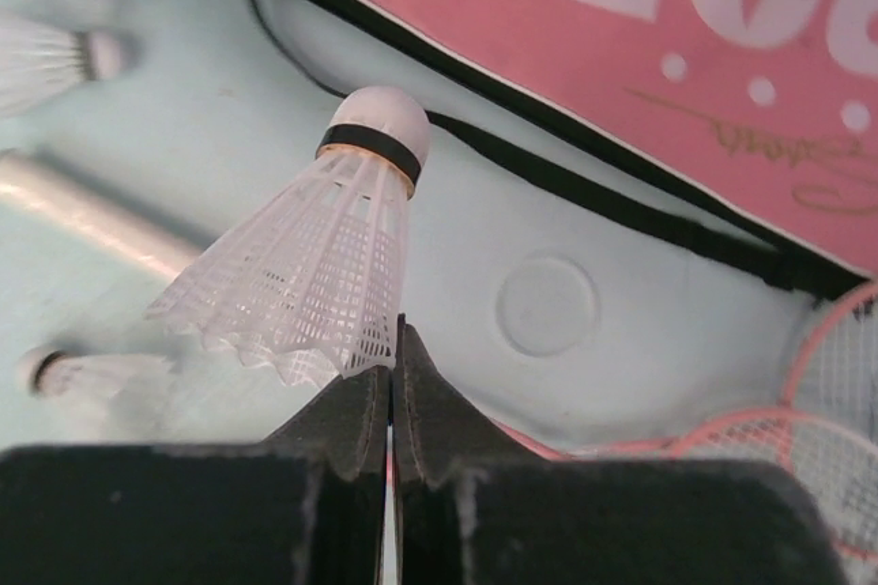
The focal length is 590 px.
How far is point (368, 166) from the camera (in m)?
0.133
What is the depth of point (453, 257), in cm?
36.8
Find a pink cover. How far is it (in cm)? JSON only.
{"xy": [762, 56], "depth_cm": 37.7}
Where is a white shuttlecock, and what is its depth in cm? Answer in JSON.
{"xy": [285, 294], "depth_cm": 11.9}
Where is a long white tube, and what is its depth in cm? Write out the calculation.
Position in the image: (21, 184)
Edges: (81, 235), (99, 196)
Span in pixels = √((99 - 81)² + (235 - 196)²) = 43 px
Actual span ≈ 2.4 cm
Distance from the camera = focal length · actual span / span in pixels = 590 · 2.4 / 43 = 32.9 cm
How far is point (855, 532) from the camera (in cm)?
38.9
